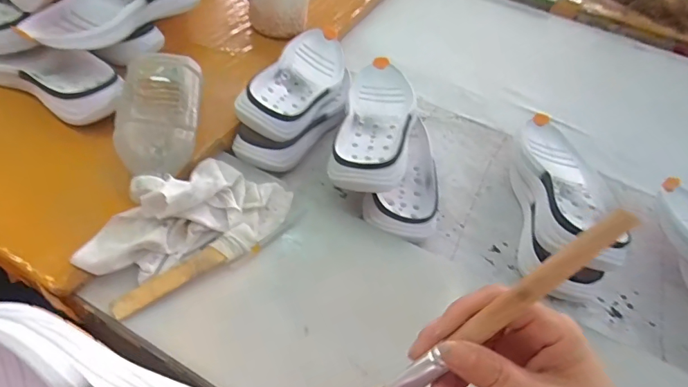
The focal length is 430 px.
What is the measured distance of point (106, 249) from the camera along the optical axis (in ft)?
1.344

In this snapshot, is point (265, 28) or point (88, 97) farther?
point (265, 28)

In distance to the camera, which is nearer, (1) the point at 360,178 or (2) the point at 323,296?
(2) the point at 323,296

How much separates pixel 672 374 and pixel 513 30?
693 mm

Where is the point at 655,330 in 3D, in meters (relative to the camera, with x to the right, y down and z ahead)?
(0.355, 0.159, 0.517)

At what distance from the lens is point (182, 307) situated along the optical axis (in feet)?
1.330

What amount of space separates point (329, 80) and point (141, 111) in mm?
292

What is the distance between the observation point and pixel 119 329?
39.6 cm

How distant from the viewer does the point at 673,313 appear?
0.534 m

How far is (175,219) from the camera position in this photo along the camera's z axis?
1.494 feet

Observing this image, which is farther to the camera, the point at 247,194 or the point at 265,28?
the point at 265,28

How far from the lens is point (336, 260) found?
1.631 feet

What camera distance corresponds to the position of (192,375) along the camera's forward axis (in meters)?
0.382

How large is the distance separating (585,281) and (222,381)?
1.328ft

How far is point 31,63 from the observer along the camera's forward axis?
22.17 inches

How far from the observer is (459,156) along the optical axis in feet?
2.173

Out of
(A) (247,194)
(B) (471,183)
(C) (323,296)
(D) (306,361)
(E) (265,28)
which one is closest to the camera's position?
(D) (306,361)

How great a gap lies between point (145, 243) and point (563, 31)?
856mm

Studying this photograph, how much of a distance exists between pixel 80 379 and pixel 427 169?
18.66 inches

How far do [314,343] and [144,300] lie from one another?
17.4 centimetres

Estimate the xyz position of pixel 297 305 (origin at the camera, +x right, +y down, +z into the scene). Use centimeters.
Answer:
(-5.0, 11.8, 44.3)

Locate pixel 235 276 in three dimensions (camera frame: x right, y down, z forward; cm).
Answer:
(-11.5, 8.7, 43.6)

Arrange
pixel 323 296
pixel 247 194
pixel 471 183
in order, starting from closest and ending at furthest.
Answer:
pixel 323 296 → pixel 247 194 → pixel 471 183
